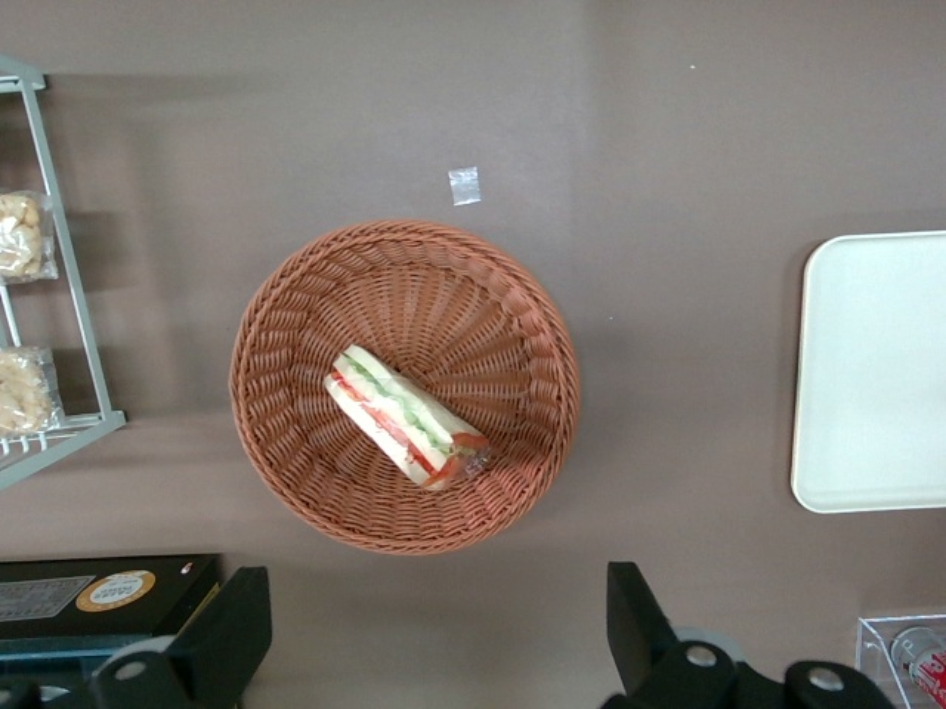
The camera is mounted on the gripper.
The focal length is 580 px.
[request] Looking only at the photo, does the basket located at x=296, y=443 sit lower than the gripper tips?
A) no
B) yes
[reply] A
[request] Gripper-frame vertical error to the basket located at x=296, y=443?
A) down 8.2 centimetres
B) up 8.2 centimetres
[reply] A
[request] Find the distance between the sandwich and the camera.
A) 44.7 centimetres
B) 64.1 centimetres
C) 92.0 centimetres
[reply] A
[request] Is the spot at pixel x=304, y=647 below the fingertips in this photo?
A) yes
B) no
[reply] A
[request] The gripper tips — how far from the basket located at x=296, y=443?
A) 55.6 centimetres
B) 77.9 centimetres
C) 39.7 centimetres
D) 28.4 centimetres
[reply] C
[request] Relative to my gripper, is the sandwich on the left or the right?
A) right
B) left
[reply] B
